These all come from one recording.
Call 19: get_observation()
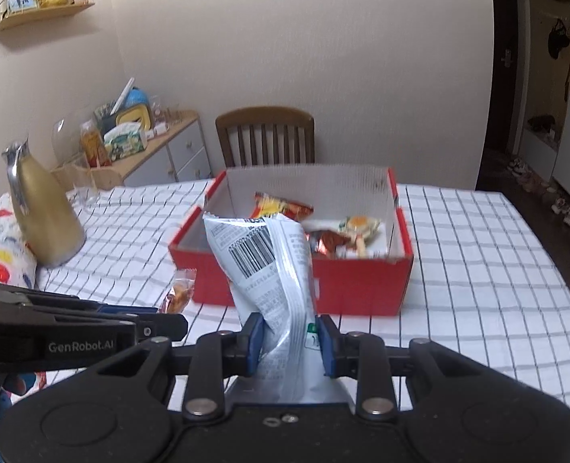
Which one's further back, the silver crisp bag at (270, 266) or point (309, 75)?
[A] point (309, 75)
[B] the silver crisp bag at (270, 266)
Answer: A
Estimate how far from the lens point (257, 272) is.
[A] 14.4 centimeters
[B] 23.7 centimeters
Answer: A
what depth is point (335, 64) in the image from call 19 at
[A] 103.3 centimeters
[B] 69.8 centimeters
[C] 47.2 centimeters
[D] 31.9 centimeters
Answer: A
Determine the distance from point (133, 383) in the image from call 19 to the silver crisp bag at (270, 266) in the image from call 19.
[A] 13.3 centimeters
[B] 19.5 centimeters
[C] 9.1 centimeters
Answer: C
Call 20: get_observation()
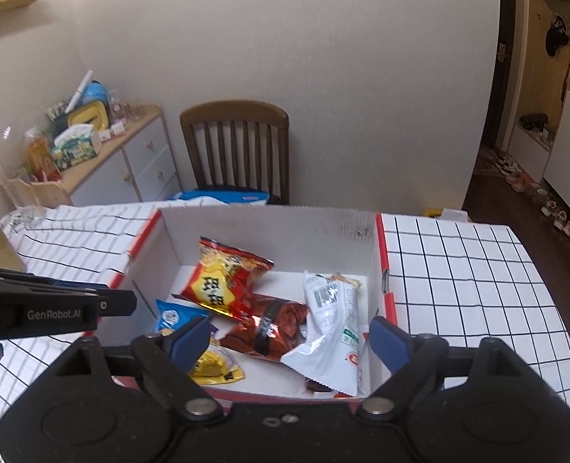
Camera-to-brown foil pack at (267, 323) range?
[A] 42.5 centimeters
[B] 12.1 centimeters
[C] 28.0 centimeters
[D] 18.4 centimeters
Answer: C
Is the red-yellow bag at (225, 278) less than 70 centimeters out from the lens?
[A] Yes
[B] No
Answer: A
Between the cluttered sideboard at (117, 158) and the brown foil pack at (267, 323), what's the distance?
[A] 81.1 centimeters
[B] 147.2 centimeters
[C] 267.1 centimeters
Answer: A
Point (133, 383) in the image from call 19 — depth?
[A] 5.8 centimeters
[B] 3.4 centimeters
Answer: A
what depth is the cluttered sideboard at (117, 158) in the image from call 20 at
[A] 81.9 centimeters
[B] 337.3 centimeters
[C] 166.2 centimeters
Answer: A
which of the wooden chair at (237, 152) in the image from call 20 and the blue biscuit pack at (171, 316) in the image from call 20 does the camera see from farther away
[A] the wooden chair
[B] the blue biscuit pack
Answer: A
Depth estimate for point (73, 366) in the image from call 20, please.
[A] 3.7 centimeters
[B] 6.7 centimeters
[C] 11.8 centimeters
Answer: B
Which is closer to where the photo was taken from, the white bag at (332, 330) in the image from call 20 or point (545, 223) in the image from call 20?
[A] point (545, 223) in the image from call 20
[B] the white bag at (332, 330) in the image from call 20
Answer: B
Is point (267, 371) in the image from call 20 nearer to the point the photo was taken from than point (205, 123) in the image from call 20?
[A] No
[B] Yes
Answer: B
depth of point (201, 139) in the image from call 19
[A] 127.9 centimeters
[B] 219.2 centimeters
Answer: A
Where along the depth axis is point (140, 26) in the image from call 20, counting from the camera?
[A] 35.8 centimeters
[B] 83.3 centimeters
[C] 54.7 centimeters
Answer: B
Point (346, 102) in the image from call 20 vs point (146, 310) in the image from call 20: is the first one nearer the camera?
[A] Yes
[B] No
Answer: B
